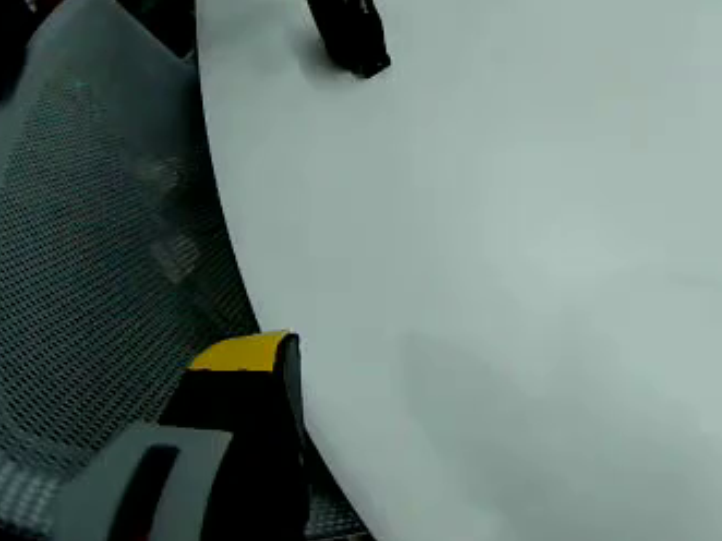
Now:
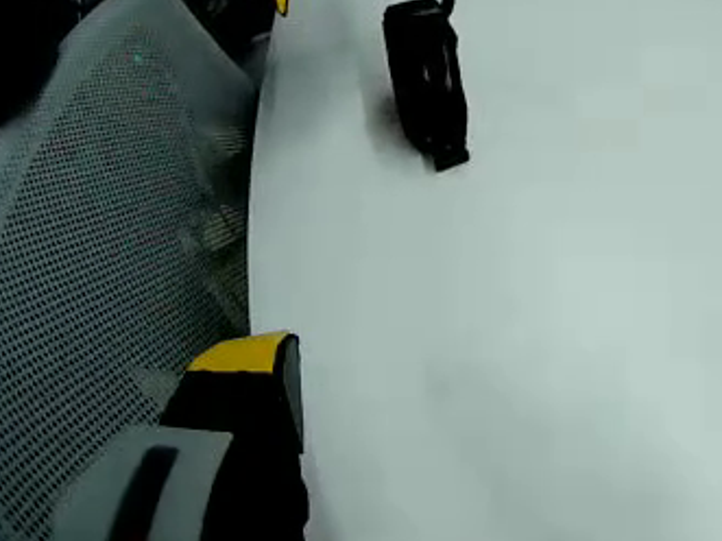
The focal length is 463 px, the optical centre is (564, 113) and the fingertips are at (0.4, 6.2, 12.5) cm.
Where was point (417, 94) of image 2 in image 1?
[339, 17]
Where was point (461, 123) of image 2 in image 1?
[379, 37]
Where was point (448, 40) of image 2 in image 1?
out of view
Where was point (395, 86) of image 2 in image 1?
[318, 22]
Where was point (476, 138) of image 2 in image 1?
[395, 47]
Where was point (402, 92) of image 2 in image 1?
[324, 23]
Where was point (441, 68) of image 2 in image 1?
out of view
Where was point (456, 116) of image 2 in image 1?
[375, 34]
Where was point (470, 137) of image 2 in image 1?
[389, 46]
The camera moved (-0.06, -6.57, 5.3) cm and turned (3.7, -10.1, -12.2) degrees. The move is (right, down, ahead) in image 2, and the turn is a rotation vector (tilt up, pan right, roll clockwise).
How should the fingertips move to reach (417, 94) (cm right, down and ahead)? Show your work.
In image 1: (339, 17)
Lens distortion: too large to triangulate
Depth by eye ≈ 28.4 cm
Right of the camera ≈ -9.3 cm
Down from the camera ≈ -1.2 cm
From the fingertips = (right, down, depth) - fingertips = (-9.3, -1.2, 28.4) - (0.4, 6.2, 12.5) = (-9.7, -7.4, 15.9) cm
Would the fingertips close on that exact spot? no
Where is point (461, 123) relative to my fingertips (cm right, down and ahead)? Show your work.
In image 1: (379, 37)
Lens distortion: too large to triangulate
Depth by eye ≈ 29.4 cm
Right of the camera = (x - centre x) * depth / focal length = (461 - 564) * 29.4 / 463 = -6.5 cm
Down from the camera = (y - centre y) * depth / focal length = (123 - 113) * 29.4 / 463 = 0.6 cm
From the fingertips = (right, down, depth) - fingertips = (-6.5, 0.6, 29.4) - (0.4, 6.2, 12.5) = (-6.9, -5.6, 16.9) cm
Would the fingertips close on that exact spot? no
